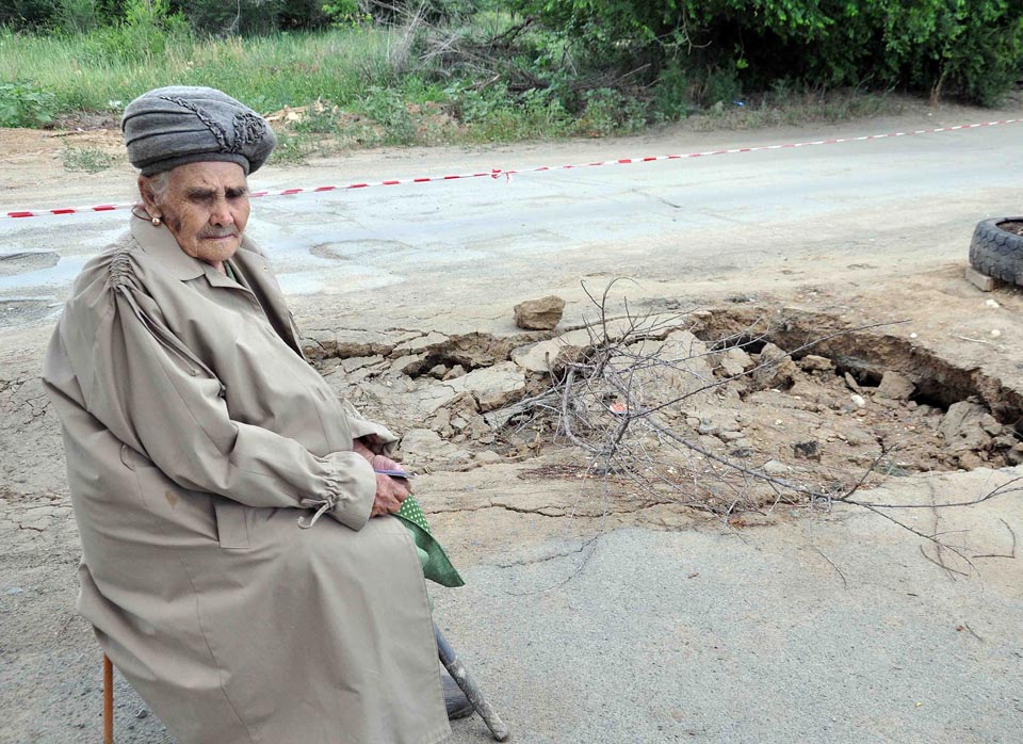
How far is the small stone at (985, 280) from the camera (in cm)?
632.0
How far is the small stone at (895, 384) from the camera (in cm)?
541.8
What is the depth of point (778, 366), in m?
5.539
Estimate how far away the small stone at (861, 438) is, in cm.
484.4
